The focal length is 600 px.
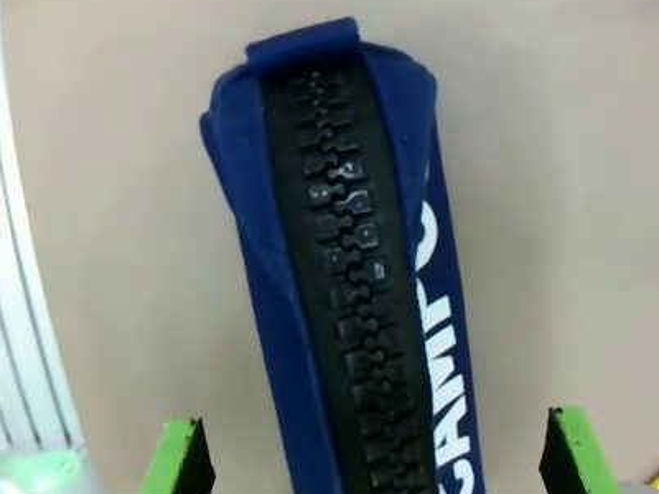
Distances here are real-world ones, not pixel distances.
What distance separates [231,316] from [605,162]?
0.162 meters

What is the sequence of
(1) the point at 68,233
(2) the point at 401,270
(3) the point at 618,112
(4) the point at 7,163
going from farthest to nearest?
(4) the point at 7,163
(1) the point at 68,233
(3) the point at 618,112
(2) the point at 401,270

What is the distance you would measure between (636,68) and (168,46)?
182 millimetres

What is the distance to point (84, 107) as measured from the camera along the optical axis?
22.5 centimetres

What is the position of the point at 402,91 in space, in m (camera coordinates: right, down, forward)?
(0.019, -0.041, 0.152)

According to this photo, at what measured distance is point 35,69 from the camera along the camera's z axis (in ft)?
0.732

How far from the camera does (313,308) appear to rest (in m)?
0.140

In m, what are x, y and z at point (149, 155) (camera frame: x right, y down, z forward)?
(-0.071, -0.036, 0.228)

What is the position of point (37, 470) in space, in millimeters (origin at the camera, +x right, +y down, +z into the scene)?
(-235, 176, 417)

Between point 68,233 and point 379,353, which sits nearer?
point 379,353

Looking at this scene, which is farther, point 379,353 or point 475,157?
point 475,157

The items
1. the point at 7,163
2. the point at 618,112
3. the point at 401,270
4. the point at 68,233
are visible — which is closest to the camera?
the point at 401,270

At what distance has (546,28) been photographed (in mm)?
207

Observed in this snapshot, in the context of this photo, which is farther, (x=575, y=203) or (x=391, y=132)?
(x=575, y=203)

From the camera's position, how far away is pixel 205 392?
24.9cm

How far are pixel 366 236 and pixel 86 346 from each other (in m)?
0.166

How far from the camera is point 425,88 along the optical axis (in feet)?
0.530

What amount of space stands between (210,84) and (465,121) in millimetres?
97

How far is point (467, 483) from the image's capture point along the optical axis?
0.732 ft

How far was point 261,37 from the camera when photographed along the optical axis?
215mm

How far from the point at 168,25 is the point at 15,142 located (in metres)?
0.083

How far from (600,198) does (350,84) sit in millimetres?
129

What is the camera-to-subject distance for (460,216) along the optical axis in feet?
0.739
